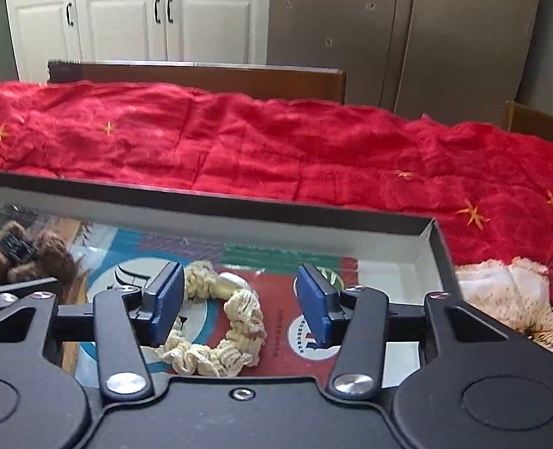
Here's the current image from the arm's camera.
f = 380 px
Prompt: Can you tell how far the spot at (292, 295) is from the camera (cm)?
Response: It's 22.0 cm away.

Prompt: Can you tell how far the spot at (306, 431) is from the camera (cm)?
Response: It's 5.0 cm away.

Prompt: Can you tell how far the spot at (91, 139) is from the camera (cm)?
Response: It's 33.2 cm away.

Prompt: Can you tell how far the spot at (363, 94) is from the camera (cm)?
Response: It's 121.1 cm away.

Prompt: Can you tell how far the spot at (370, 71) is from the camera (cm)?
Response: It's 115.8 cm away.

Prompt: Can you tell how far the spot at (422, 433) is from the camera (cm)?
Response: It's 4.7 cm away.

